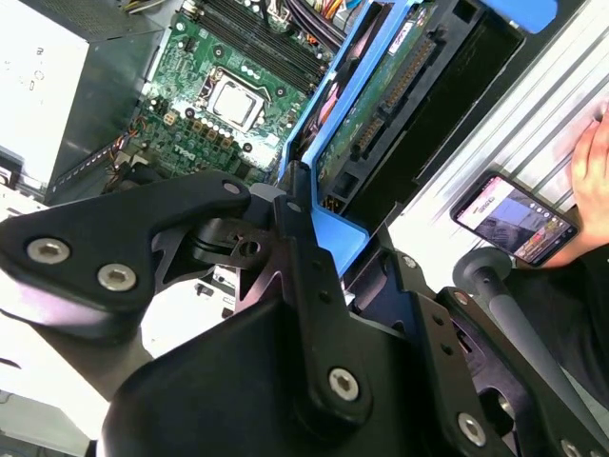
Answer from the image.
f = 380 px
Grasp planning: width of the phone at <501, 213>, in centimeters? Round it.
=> 8cm.
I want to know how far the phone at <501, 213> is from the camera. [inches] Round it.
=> 19in.
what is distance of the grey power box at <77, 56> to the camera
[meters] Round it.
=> 0.26m.
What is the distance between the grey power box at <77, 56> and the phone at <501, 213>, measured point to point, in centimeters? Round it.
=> 48cm.
